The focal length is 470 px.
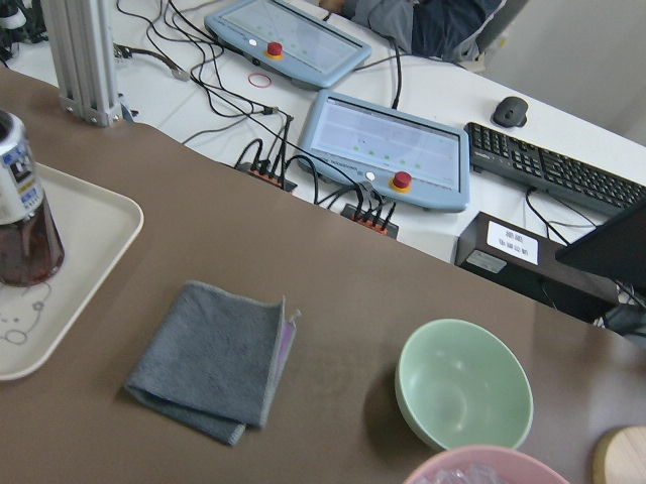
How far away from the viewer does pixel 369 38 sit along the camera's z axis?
106.7 centimetres

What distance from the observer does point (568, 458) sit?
478 mm

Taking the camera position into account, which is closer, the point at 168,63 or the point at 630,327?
the point at 630,327

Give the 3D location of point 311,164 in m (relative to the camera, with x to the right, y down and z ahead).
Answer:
(-0.020, -0.117, 0.722)

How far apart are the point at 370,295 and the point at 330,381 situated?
11.5 cm

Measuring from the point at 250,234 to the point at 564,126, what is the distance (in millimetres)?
843

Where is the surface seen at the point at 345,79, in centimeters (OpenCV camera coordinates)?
(4.3, -32.8, 94.6)

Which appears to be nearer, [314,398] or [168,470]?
[168,470]

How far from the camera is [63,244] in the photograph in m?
0.475

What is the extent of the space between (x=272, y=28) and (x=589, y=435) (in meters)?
0.877

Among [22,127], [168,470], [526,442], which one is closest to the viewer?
[22,127]

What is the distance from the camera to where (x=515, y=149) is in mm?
898

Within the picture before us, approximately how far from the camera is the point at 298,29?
38.32 inches

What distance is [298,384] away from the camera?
1.480 feet

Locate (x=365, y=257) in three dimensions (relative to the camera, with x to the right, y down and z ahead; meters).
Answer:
(0.050, 0.021, 0.564)

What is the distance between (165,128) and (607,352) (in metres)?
0.705

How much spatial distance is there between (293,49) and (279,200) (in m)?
0.470

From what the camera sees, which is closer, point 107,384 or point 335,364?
point 107,384

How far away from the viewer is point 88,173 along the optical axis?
1.749 ft

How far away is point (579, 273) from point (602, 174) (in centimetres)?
36.0

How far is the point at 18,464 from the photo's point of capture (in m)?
0.357

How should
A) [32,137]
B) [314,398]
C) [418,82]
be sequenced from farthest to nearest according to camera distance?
[418,82] > [32,137] > [314,398]

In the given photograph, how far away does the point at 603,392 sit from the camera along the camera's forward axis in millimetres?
537
